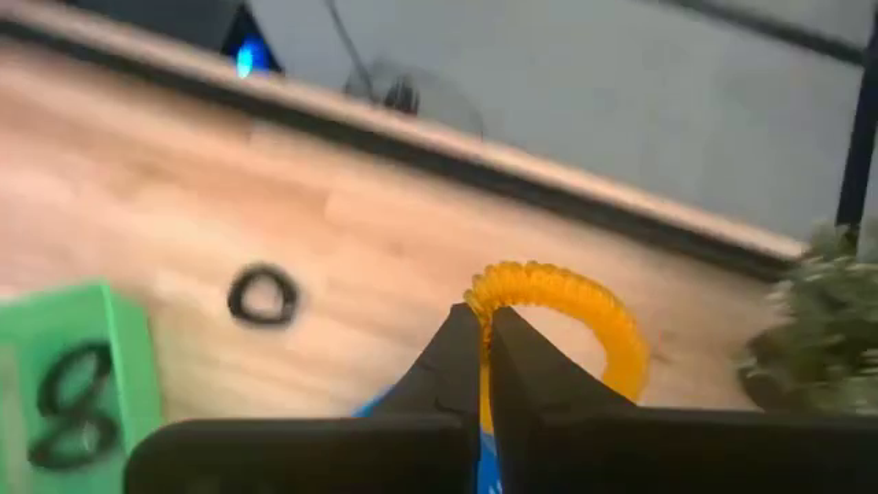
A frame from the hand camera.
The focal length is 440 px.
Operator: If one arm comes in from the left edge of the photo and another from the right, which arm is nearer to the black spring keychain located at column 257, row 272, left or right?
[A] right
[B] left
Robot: B
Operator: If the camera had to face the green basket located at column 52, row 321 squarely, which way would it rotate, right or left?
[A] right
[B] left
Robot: B
